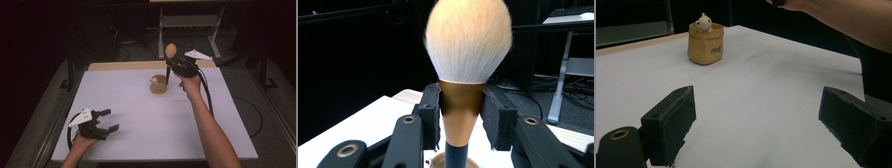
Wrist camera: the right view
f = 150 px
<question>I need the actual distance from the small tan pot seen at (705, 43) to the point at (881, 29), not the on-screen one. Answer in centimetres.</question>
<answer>About 34.6 centimetres</answer>
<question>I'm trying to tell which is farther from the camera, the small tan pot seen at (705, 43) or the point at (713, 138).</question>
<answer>The small tan pot seen at (705, 43)</answer>
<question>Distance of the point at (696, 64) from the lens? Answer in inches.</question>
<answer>About 13.5 inches</answer>
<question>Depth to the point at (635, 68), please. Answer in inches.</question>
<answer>About 11.6 inches</answer>
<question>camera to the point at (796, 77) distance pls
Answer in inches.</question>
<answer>About 13.9 inches</answer>
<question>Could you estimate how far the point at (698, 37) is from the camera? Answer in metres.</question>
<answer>About 0.314 metres</answer>
